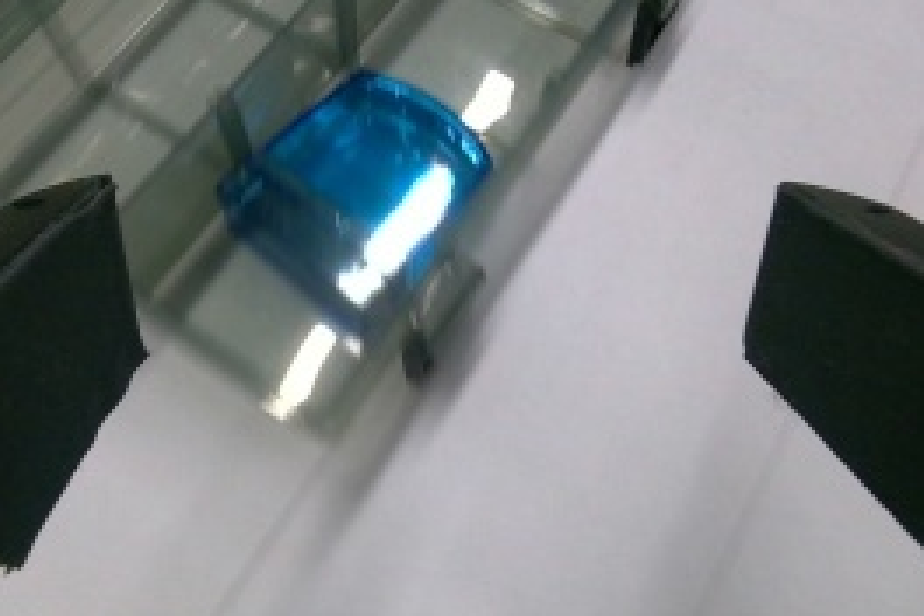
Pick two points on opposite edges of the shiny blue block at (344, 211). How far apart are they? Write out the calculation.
Actual size ≈ 6.1 cm
Edges: (289, 272), (443, 105)
Apparent size = √((443 − 289)² + (272 − 105)²) = 227 px
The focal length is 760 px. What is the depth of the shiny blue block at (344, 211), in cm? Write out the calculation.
Depth = focal length × actual size ÷ apparent size = 760 × 6.1 ÷ 227 = 20.4 cm
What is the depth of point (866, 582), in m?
0.176
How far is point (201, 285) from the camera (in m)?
0.204
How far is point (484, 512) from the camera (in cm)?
18.3
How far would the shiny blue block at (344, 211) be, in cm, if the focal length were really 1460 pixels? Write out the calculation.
Depth = focal length × actual size ÷ apparent size = 1460 × 6.1 ÷ 227 = 39.2 cm
